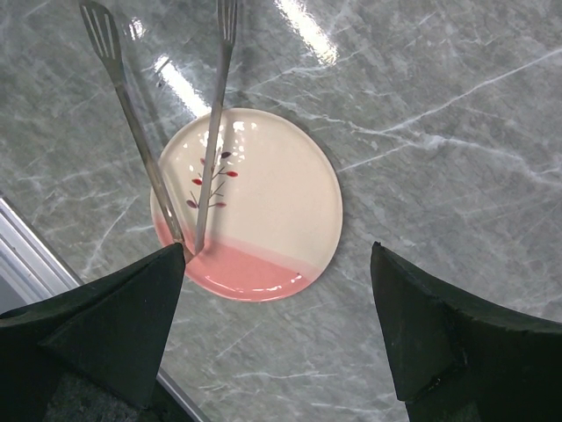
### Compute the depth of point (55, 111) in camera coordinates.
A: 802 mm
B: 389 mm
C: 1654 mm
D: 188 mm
B

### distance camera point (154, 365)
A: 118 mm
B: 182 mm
A

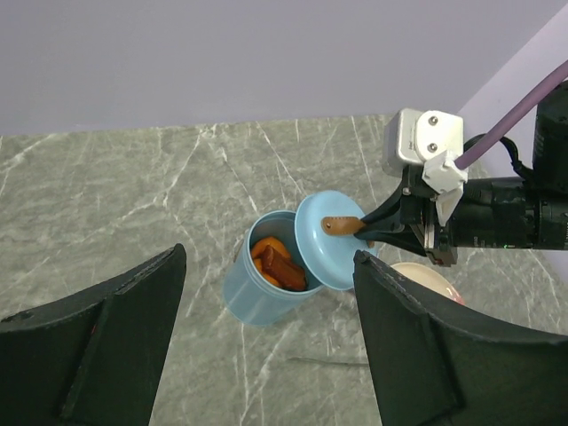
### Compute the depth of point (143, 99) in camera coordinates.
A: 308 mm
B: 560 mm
B

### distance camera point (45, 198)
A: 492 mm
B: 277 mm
A

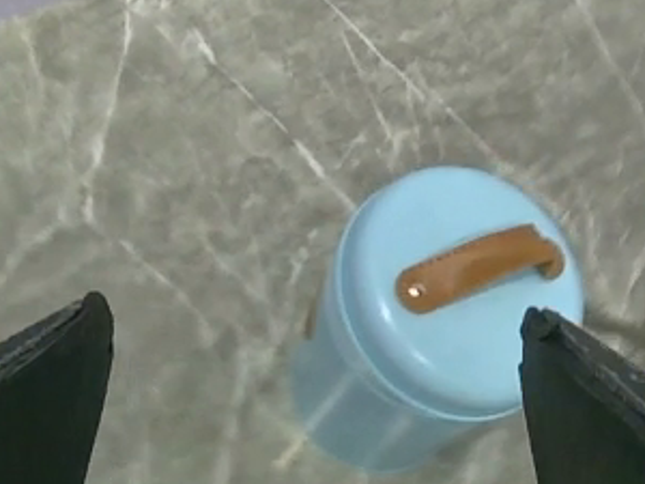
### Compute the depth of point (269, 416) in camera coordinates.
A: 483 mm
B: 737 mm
A

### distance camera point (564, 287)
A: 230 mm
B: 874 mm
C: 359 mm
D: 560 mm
C

